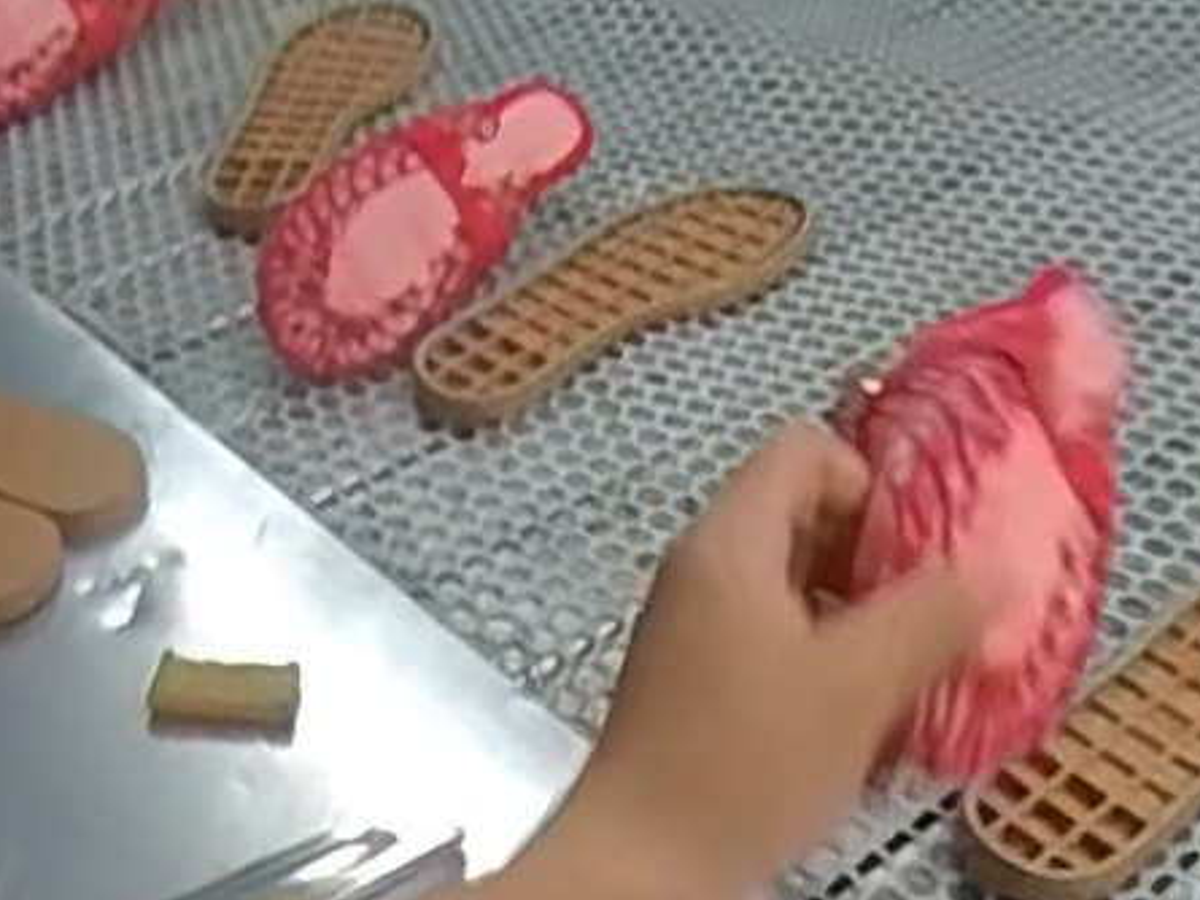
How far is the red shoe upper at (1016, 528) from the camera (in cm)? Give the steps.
Edge pixels: (977, 305), (977, 780)
Actual size ≈ 13.0 cm
Size in pixels = 780 − 305 = 475 px
Focal length ≈ 1830 px
Distance = focal length × actual size ÷ size in pixels = 1830 × 13.0 ÷ 475 = 50.1 cm
